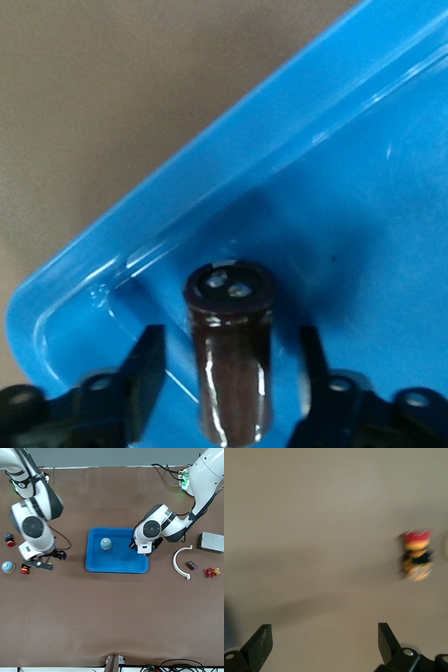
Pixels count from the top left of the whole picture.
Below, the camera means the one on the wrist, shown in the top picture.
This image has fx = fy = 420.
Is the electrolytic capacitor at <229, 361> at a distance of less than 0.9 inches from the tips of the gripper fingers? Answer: No.
